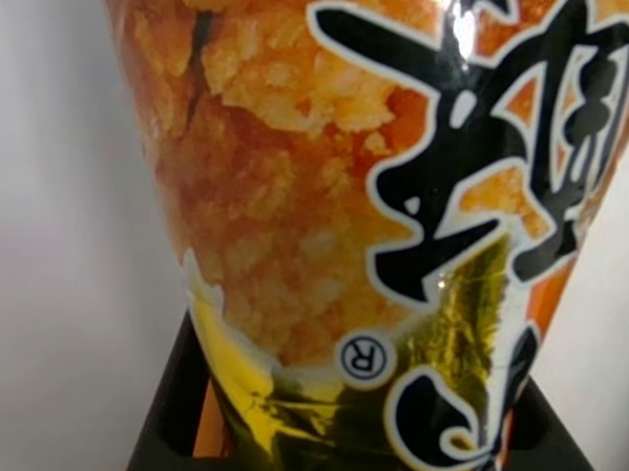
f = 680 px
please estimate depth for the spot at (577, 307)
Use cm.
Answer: 22.1 centimetres
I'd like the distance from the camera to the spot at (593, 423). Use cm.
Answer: 19.8 centimetres
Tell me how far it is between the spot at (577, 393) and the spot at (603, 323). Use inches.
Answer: 1.0 inches
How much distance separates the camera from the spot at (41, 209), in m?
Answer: 0.229 metres
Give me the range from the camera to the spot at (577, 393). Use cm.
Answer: 20.5 centimetres
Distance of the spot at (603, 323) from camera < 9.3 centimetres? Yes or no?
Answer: no
